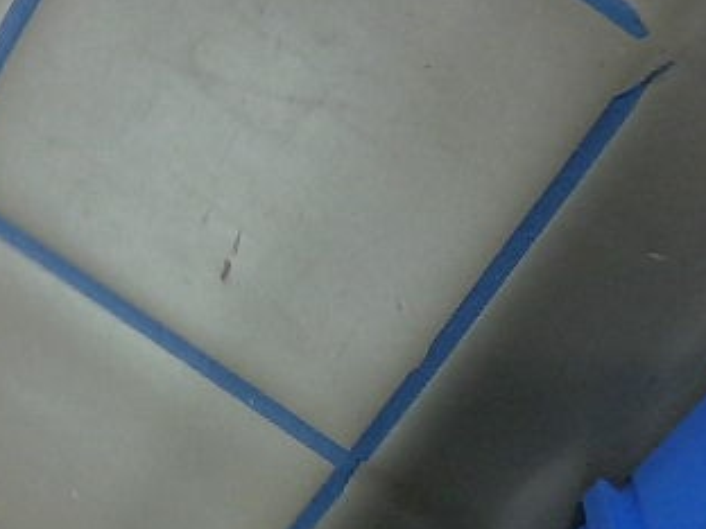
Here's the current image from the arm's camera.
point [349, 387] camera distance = 49 centimetres
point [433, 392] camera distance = 48 centimetres
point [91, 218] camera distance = 50 centimetres
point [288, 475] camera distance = 50 centimetres
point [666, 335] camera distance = 46 centimetres
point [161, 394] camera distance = 51 centimetres
